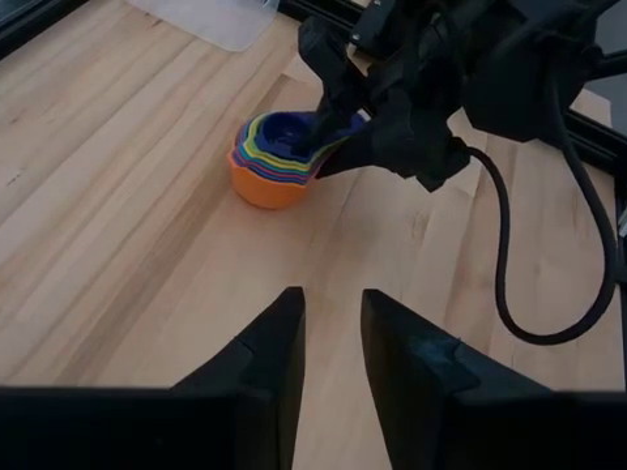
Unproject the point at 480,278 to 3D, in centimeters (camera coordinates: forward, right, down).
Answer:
(45.1, 17.6, 4.6)

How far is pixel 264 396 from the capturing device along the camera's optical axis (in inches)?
2.17

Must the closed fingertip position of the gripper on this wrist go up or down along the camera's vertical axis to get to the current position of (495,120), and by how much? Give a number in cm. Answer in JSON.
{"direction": "up", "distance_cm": 8.9}

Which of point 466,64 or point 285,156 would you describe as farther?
point 285,156

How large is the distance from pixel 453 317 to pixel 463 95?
0.782 feet

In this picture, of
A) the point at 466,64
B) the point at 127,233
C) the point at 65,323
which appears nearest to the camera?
the point at 466,64

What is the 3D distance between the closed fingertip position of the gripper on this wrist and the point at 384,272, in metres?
0.321

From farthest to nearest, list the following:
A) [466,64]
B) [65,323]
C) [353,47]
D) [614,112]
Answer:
[614,112]
[353,47]
[65,323]
[466,64]

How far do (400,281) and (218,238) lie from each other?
18.2 centimetres

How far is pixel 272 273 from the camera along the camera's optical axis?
389mm

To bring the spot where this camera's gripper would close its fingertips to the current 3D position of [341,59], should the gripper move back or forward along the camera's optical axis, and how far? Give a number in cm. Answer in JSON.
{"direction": "forward", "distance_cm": 20.2}

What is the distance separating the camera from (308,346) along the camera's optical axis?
36.4 centimetres

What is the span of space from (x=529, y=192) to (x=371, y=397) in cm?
35.1

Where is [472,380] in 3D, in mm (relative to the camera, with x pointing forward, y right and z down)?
(63, 24, 22)

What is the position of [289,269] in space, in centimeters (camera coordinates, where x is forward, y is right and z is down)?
(39.6, -2.3, 3.2)

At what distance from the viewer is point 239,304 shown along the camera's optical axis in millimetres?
365

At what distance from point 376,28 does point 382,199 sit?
0.264m

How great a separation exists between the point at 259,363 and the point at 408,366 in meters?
0.027

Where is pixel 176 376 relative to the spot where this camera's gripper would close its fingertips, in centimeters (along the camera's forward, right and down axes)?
(21.4, -11.3, 9.0)

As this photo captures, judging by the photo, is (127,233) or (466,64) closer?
(466,64)

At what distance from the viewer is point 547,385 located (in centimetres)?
40.8

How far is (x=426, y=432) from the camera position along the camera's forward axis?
68 millimetres

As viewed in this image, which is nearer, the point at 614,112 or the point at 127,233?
the point at 127,233

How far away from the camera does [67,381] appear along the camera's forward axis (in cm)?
30.1

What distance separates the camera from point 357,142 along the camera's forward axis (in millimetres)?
383

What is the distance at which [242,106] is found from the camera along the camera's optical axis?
48.6 centimetres

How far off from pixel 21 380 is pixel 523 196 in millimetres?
553
